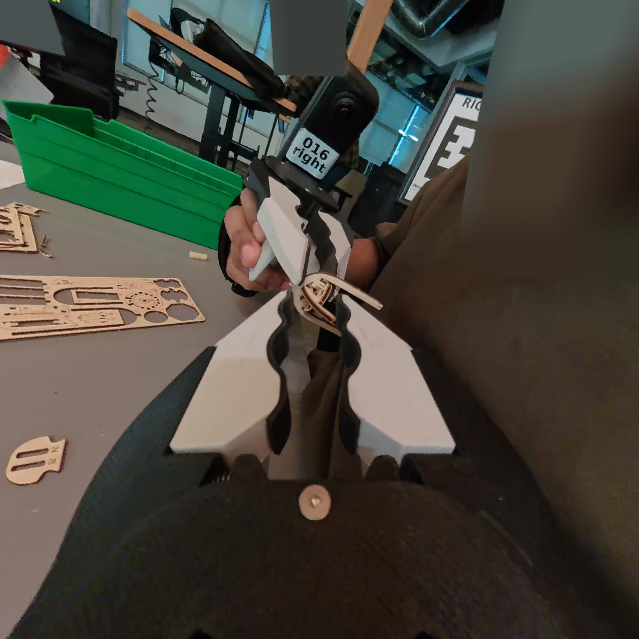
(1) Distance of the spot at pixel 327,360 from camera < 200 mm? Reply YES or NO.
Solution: NO
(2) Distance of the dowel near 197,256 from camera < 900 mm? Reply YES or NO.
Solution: YES
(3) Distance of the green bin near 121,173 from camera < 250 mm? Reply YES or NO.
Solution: NO
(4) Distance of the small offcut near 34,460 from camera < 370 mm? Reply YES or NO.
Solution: YES
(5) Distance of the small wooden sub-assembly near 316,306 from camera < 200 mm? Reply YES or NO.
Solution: YES
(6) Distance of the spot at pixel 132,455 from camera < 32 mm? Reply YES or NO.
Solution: NO
